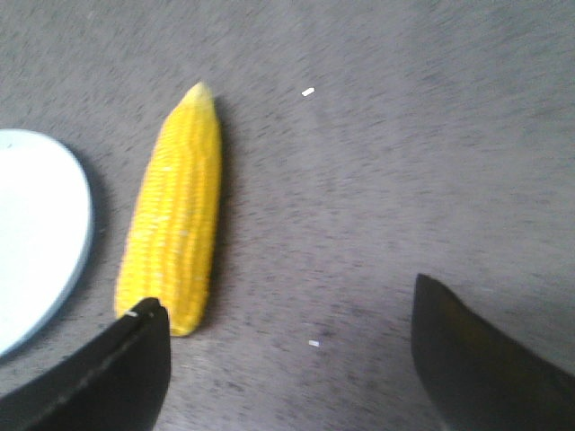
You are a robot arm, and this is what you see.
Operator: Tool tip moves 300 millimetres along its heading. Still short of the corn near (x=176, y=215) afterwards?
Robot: No.
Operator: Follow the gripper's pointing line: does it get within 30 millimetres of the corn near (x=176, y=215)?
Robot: No.
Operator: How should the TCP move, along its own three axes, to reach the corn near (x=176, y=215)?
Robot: 69 millimetres left, then 28 millimetres down, then 147 millimetres forward.
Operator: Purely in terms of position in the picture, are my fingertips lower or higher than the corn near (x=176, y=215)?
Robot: Lower.
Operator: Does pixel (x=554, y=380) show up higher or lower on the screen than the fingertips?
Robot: Lower.
